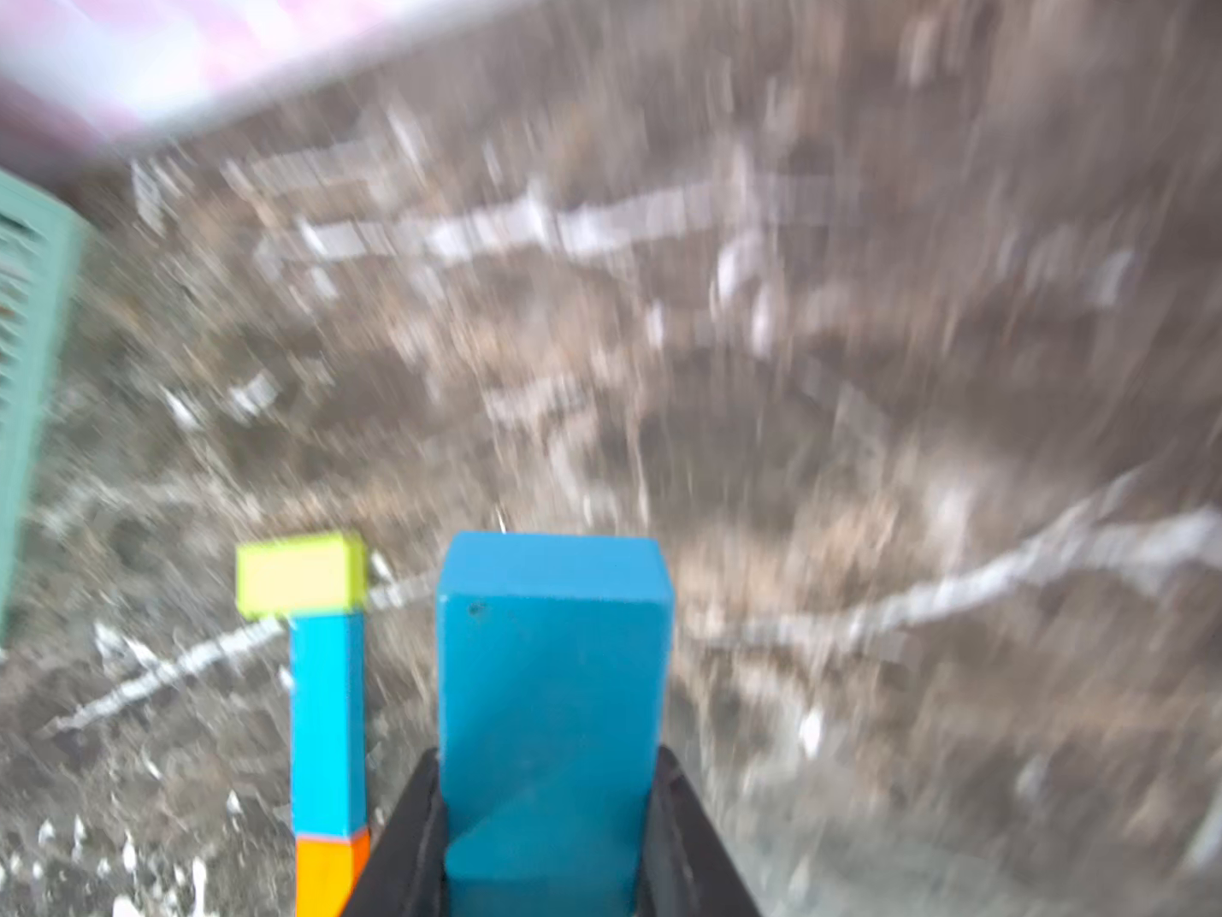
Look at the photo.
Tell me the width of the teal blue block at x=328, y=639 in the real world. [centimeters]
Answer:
I'd put it at 3.4 cm.
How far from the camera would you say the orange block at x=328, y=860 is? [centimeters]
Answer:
25.3 cm, roughly.
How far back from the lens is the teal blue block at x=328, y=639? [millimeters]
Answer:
It's 266 mm away.
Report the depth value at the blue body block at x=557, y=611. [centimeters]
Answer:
The camera is 7.4 cm from the blue body block at x=557, y=611.
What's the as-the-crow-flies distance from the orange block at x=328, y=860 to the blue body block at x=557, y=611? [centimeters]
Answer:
My estimate is 25.1 cm.
